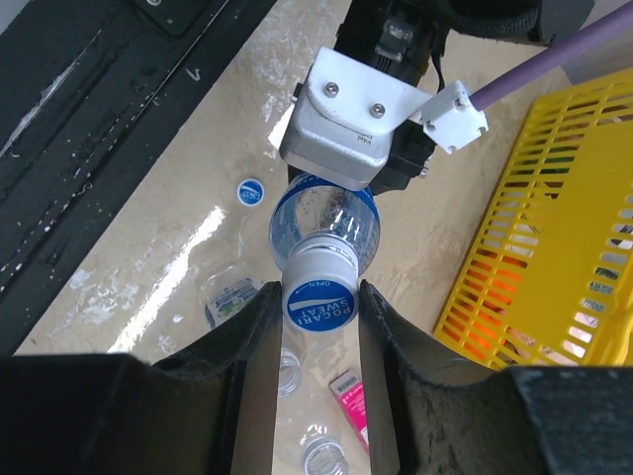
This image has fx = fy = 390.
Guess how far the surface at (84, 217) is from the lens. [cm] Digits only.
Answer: 36
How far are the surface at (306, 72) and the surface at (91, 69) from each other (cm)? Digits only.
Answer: 21
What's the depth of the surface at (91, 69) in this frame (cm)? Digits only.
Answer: 34
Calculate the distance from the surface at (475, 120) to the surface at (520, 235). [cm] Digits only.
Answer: 39
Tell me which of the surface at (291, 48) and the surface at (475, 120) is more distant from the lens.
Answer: surface at (291, 48)
